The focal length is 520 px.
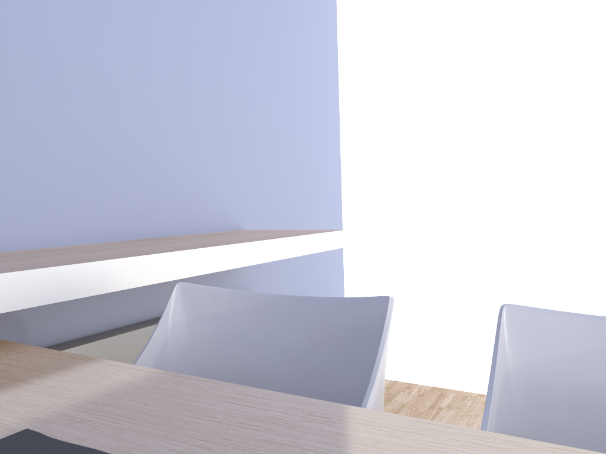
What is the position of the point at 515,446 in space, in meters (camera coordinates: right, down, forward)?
(0.18, 0.19, 0.45)

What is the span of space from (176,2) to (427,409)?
1.95 meters

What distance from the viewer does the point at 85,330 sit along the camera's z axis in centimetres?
147

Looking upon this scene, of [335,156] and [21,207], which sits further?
[335,156]

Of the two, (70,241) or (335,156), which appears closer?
(70,241)

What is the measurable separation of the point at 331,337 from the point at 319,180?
5.93ft

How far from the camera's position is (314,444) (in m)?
0.47

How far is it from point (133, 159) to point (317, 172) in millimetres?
1162

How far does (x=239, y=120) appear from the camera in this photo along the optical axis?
81.7 inches

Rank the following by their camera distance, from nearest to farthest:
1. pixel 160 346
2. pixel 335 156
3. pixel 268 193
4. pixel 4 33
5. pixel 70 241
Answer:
1. pixel 160 346
2. pixel 4 33
3. pixel 70 241
4. pixel 268 193
5. pixel 335 156

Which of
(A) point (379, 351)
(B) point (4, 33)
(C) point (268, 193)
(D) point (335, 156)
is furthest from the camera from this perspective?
(D) point (335, 156)

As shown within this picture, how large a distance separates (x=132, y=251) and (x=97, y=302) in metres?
0.43

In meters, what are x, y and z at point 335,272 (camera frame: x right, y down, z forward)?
(0.17, 0.24, 2.77)

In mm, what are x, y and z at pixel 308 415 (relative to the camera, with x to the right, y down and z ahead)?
(6, 191, 532)

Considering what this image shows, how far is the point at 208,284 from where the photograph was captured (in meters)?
1.91

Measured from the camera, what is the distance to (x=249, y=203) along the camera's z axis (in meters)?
2.13

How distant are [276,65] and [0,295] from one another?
1736 mm

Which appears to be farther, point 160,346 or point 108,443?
point 160,346

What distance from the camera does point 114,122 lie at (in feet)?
5.11

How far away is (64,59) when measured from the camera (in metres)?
1.42

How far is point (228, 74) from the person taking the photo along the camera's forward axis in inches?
79.4

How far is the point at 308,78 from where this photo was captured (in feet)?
8.34

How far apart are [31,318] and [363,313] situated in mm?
941
